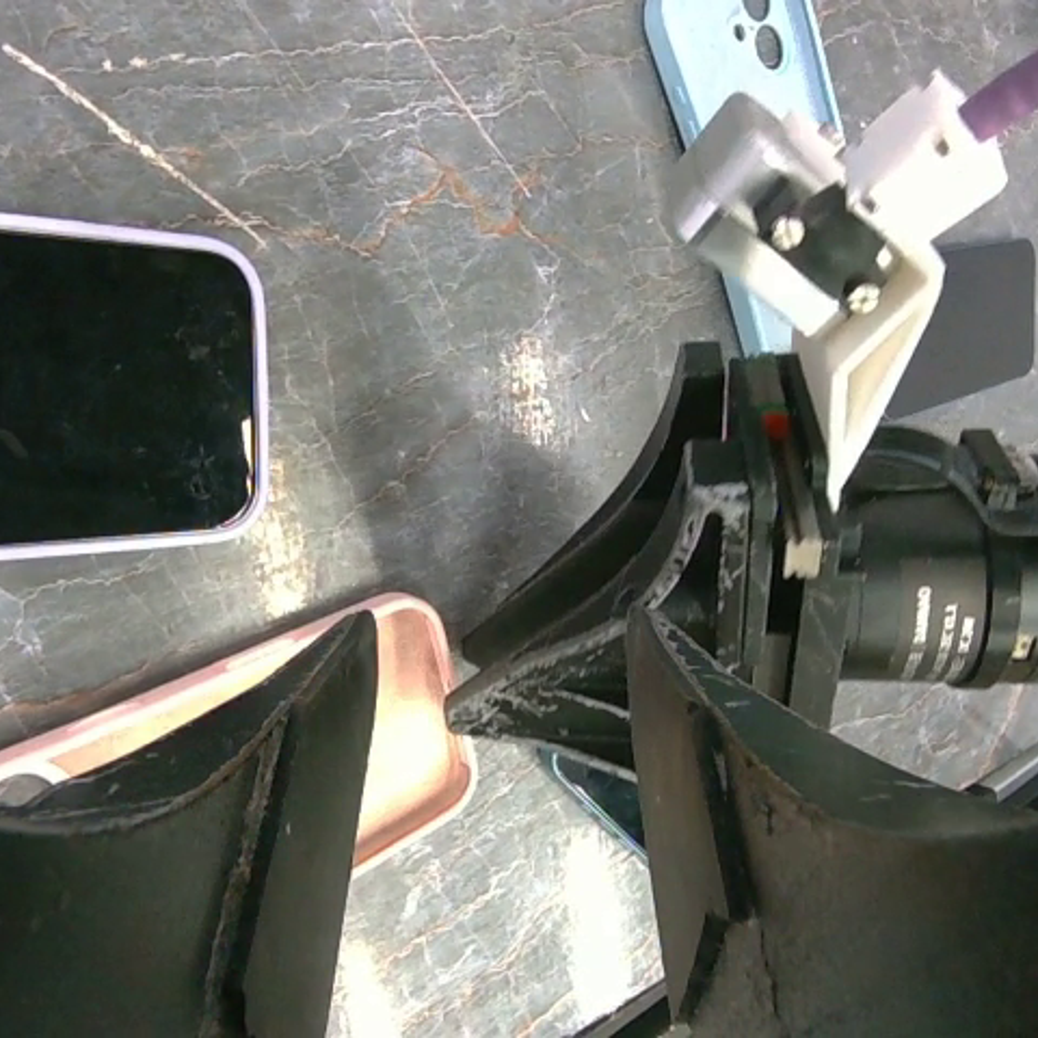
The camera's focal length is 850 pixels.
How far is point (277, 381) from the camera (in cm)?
23.1
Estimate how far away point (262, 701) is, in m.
0.101
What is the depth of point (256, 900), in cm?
7.8
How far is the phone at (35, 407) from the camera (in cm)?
19.0
